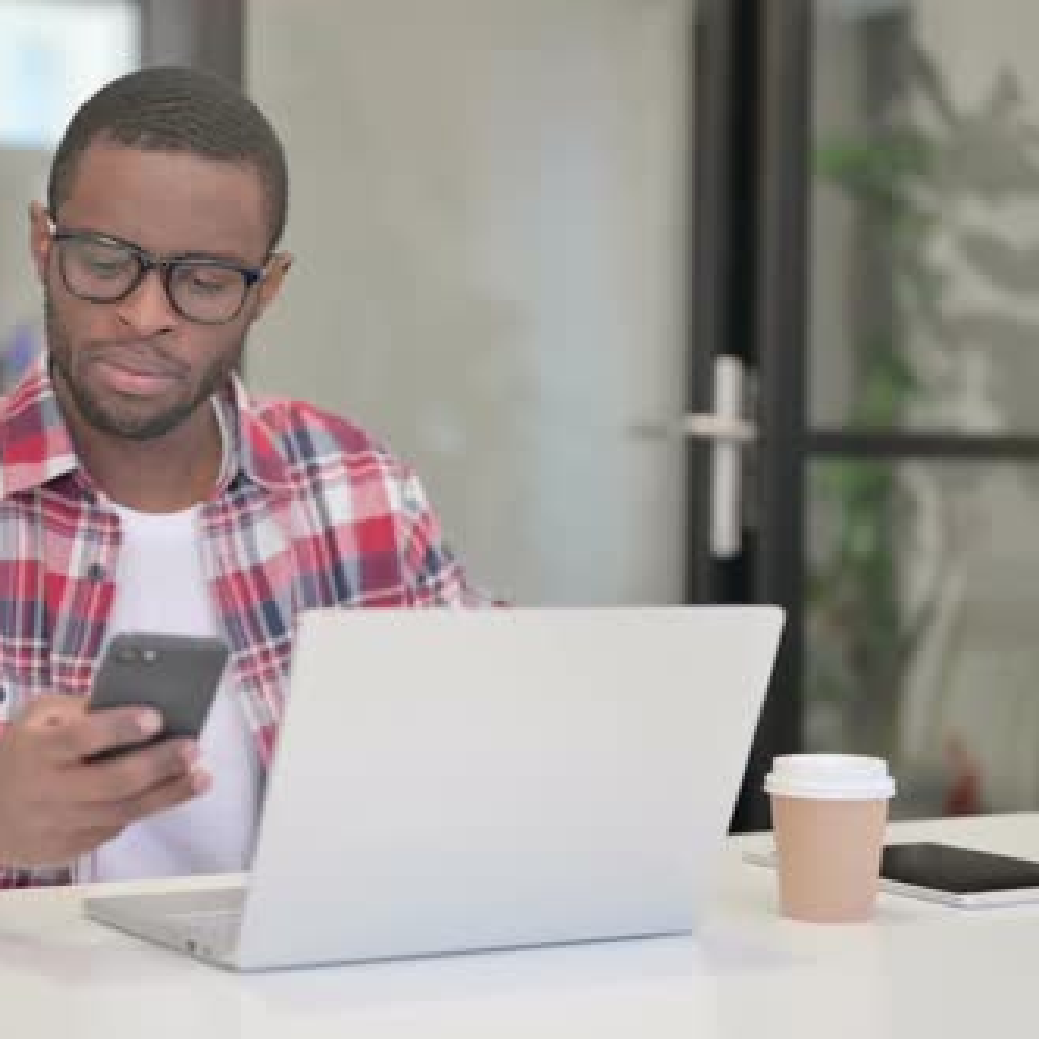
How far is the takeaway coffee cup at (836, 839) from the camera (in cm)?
299.7
